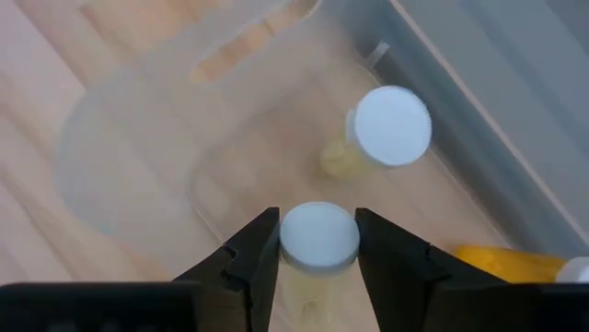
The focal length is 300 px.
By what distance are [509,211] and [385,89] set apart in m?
0.13

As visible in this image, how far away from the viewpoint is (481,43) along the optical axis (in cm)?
18.4

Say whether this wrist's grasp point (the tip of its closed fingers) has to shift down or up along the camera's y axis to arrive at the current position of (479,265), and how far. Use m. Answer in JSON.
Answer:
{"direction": "down", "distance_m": 0.030}

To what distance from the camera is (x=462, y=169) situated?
0.17m

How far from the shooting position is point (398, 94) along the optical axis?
100 millimetres

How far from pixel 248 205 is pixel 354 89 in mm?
88

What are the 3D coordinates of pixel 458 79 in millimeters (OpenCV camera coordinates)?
(100, -53, 179)

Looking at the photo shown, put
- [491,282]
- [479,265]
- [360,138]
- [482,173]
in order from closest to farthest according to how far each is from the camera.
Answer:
1. [491,282]
2. [360,138]
3. [479,265]
4. [482,173]

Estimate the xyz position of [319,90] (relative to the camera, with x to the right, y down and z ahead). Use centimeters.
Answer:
(1.5, -4.3, 17.0)

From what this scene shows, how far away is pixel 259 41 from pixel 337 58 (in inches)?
1.81

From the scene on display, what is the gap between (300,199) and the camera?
16.1 cm

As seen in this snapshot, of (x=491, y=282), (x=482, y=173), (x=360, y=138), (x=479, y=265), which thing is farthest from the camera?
(x=482, y=173)

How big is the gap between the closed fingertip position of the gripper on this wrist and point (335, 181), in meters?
0.06

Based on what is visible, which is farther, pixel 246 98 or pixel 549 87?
pixel 549 87

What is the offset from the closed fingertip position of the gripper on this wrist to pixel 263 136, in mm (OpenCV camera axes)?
(-27, -35, 55)

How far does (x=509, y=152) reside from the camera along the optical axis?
0.582 ft

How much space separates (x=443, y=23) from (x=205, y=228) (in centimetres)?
18.7

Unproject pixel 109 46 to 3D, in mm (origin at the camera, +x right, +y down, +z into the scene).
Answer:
(-98, -64, 157)

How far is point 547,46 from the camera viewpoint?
192mm

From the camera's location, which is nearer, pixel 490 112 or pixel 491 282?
pixel 491 282

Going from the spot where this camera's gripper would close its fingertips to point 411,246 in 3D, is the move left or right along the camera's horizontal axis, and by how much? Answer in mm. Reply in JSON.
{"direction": "right", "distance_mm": 19}

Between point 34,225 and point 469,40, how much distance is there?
10.44 inches

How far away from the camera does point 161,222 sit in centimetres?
15.8

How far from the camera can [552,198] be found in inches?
7.02

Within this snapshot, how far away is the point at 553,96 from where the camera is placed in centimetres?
18.8

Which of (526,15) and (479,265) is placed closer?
(479,265)

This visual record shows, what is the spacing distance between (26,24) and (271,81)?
12.9cm
